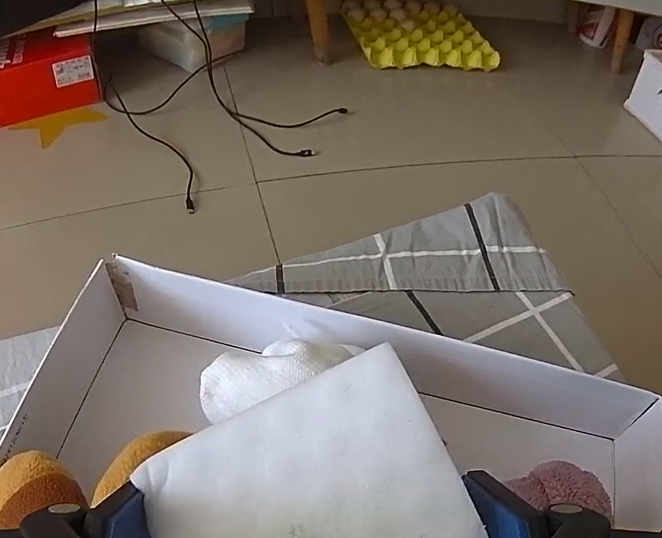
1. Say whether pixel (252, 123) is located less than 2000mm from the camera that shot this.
yes
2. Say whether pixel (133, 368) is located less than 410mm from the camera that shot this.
yes
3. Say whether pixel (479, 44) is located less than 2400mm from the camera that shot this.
yes
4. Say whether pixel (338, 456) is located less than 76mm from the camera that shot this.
no
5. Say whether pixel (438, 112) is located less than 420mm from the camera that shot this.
no
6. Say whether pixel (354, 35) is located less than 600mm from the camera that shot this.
no
